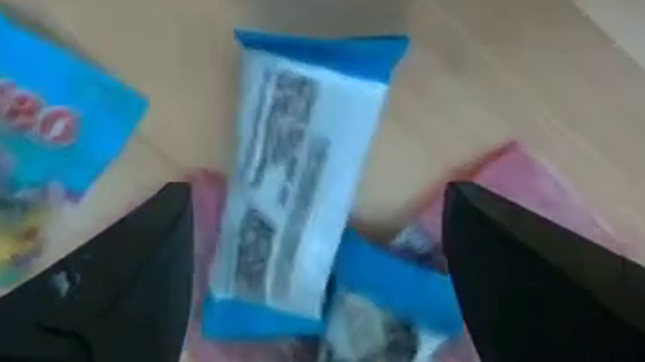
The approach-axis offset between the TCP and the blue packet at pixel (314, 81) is 2.2 centimetres.
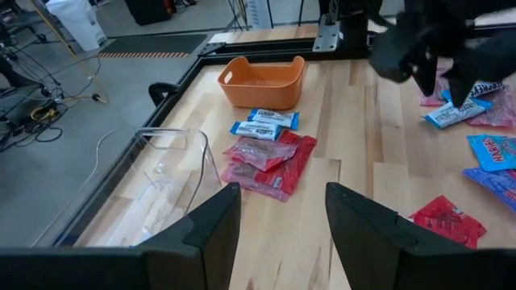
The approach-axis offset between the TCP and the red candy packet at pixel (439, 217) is 15.3 centimetres.
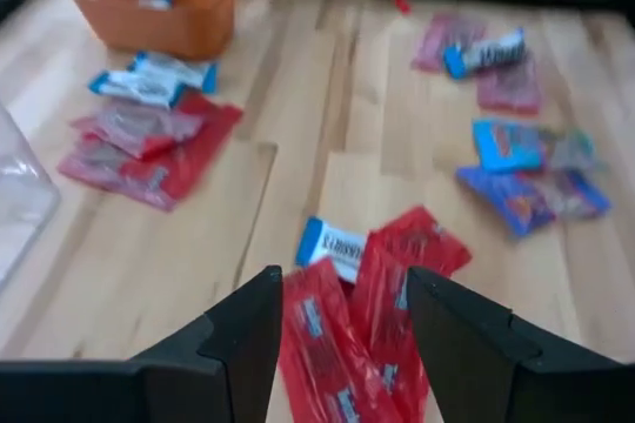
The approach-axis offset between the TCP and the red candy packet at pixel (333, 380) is 7.2 centimetres.
